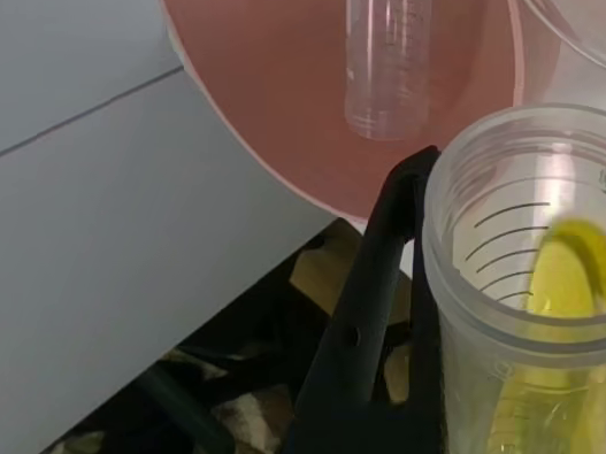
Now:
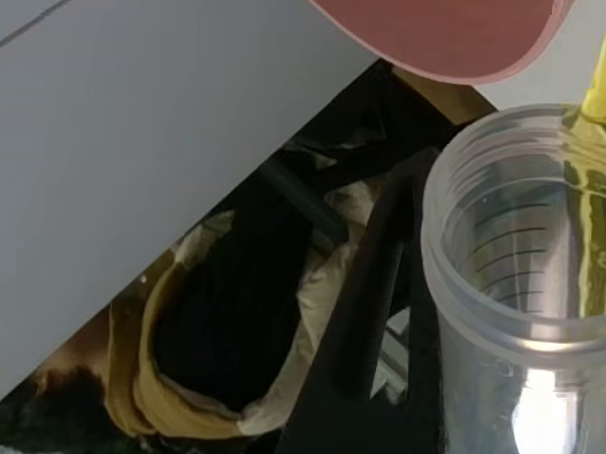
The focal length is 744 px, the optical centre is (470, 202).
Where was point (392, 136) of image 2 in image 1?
[287, 347]
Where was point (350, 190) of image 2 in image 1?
[238, 404]
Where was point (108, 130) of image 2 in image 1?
out of view
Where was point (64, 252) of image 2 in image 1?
out of view
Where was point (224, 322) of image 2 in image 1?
out of view
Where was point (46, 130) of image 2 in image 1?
out of view
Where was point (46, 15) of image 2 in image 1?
out of view
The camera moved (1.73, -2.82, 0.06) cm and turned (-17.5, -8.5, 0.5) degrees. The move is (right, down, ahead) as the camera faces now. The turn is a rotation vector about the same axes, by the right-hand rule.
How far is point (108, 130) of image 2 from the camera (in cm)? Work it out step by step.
In image 1: out of view, so can't triangulate
Estimated depth ≈ 47.6 cm
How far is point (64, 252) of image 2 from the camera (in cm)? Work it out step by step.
In image 1: out of view, so can't triangulate
Estimated depth ≈ 53.8 cm
